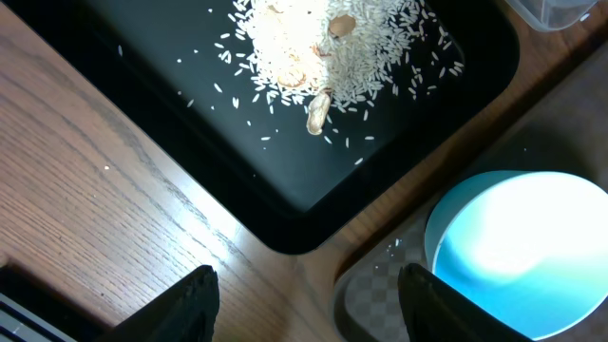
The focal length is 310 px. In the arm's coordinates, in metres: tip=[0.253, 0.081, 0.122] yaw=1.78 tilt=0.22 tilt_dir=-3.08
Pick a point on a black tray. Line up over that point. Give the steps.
Black tray: pixel (292, 186)
Spot straight below the gripper: (299, 174)
Error right in the image ≈ -0.005 m
Error up in the image ≈ -0.009 m
Image right, in the arm's axes = (cos(yaw), sin(yaw)) = (cos(1.78), sin(1.78)) = (-0.208, 0.978)
Image up, in the arm's axes = (-sin(yaw), cos(yaw)) = (-0.978, -0.208)
Move = error right × image right + error up × image up = -0.005 × (-0.208, 0.978) + (-0.009) × (-0.978, -0.208) = (0.010, -0.003) m
New position = tip + move = (0.253, 0.081) + (0.010, -0.003) = (0.263, 0.078) m
Distance to move = √(0.010² + (-0.003)²) = 0.010 m
Lined up before the move (within 0.02 m)? 0.010 < 0.02, so yes
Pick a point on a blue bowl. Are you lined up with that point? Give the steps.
Blue bowl: pixel (516, 236)
Spot straight below the gripper: (299, 174)
Error right in the image ≈ 0.165 m
Error up in the image ≈ -0.045 m
Image right, in the arm's axes = (cos(yaw), sin(yaw)) = (cos(1.78), sin(1.78)) = (-0.208, 0.978)
Image up, in the arm's axes = (-sin(yaw), cos(yaw)) = (-0.978, -0.208)
Move = error right × image right + error up × image up = 0.165 × (-0.208, 0.978) + (-0.045) × (-0.978, -0.208) = (0.010, 0.171) m
New position = tip + move = (0.253, 0.081) + (0.010, 0.171) = (0.263, 0.252) m
Distance to move = √(0.010² + 0.171²) = 0.171 m
Lined up (within 0.02 m)? 0.171 ≥ 0.02, so no
